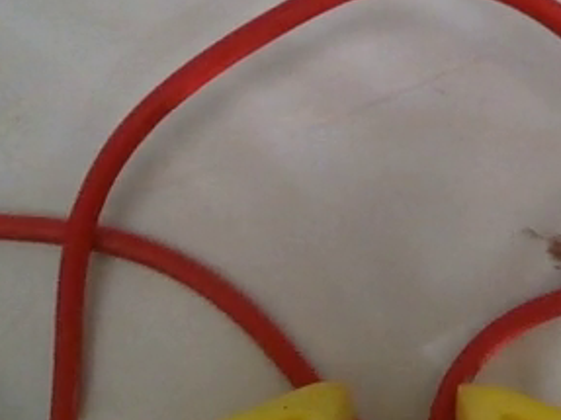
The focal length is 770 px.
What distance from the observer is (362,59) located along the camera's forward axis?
9.8cm

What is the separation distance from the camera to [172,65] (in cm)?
10.1

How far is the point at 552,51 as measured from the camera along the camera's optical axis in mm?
95

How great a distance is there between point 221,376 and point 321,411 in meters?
0.020

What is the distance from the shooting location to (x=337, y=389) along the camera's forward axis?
0.091 meters

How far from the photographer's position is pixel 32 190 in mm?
103

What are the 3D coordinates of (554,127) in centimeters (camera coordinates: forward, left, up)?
(9.6, -3.5, 1.1)

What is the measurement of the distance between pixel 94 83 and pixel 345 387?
50mm

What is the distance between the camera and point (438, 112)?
97 mm

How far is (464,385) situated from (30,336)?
0.055 metres

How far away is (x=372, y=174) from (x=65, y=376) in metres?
0.046

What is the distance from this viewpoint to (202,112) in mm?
100

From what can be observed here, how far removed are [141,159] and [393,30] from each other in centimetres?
3.6

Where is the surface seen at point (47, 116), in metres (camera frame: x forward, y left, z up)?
(0.102, 0.029, 0.012)

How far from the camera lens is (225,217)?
10.1 cm

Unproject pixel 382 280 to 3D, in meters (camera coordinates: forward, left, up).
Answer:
(0.099, -0.013, -0.009)

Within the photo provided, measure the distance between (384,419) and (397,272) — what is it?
1.9 cm

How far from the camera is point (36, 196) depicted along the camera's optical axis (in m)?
0.103
